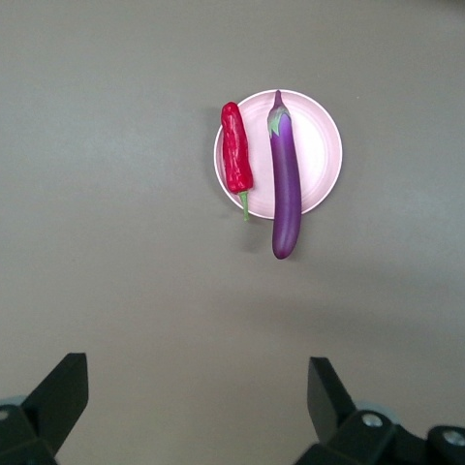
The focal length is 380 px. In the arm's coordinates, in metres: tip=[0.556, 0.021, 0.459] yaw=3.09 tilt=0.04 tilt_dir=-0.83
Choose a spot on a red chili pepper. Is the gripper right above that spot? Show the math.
Red chili pepper: pixel (239, 178)
Spot straight below the gripper: (224, 257)
Gap right in the picture ≈ 0.027 m
Gap up in the picture ≈ 0.126 m
Picture right, in the arm's axes = (cos(yaw), sin(yaw)) = (cos(3.09), sin(3.09)) = (-0.999, 0.052)
Picture up, in the arm's axes = (-sin(yaw), cos(yaw)) = (-0.052, -0.999)
Move = gap right × picture right + gap up × picture up = 0.027 × (-0.999, 0.052) + 0.126 × (-0.052, -0.999) = (-0.034, -0.124) m
Goal = tip + move = (0.556, 0.021) + (-0.034, -0.124) = (0.522, -0.103) m
Distance to move = √((-0.034)² + (-0.124)²) = 0.129 m
Lined up (within 0.02 m)? 0.129 ≥ 0.02, so no
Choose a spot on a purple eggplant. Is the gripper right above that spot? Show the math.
Purple eggplant: pixel (287, 227)
Spot straight below the gripper: (224, 257)
Gap right in the picture ≈ 0.094 m
Gap up in the picture ≈ 0.052 m
Picture right, in the arm's axes = (cos(yaw), sin(yaw)) = (cos(3.09), sin(3.09)) = (-0.999, 0.052)
Picture up, in the arm's axes = (-sin(yaw), cos(yaw)) = (-0.052, -0.999)
Move = gap right × picture right + gap up × picture up = 0.094 × (-0.999, 0.052) + 0.052 × (-0.052, -0.999) = (-0.097, -0.047) m
Goal = tip + move = (0.556, 0.021) + (-0.097, -0.047) = (0.459, -0.026) m
Distance to move = √((-0.097)² + (-0.047)²) = 0.108 m
Lined up (within 0.02 m)? 0.108 ≥ 0.02, so no
